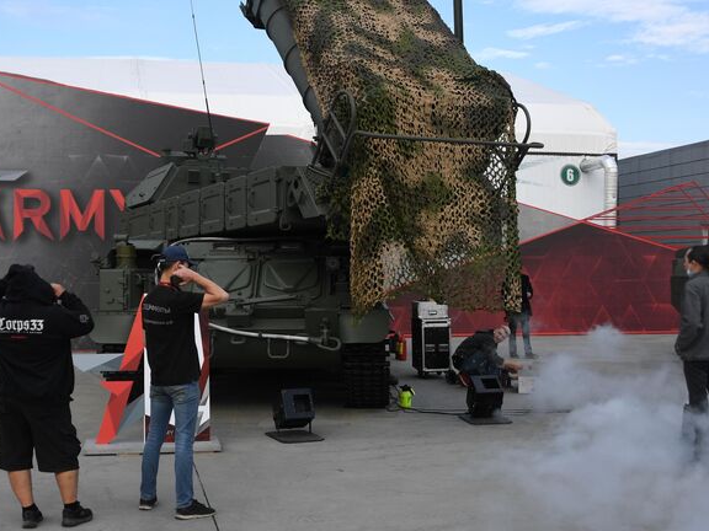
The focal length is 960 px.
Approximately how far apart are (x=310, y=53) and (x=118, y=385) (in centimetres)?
339

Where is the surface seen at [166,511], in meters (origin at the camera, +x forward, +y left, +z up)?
(5.97, 1.16, -1.53)

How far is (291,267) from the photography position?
1008cm

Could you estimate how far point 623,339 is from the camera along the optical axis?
18841 mm

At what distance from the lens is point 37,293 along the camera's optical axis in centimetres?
558

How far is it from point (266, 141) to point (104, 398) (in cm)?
944

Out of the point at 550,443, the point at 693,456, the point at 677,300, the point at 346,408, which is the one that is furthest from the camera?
the point at 677,300

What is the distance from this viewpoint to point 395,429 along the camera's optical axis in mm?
8908

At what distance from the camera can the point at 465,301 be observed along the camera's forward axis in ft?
27.4

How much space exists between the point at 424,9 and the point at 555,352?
333 inches

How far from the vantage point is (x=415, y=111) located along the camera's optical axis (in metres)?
8.17

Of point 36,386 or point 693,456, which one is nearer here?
point 36,386

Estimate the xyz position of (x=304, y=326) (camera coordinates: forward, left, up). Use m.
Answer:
(9.58, 0.50, -0.61)

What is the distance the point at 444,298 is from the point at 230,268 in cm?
278

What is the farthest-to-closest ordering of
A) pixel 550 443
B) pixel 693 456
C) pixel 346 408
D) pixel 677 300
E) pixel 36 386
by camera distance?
pixel 677 300
pixel 346 408
pixel 550 443
pixel 693 456
pixel 36 386

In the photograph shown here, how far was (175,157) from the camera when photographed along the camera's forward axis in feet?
42.5

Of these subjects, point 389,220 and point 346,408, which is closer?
point 389,220

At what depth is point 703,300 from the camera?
275 inches

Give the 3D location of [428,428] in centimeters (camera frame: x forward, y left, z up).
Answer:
(895, -70, -152)

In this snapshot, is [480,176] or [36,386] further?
[480,176]

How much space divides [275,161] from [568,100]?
1342cm

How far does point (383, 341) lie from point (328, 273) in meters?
0.96

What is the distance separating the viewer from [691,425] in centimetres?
684
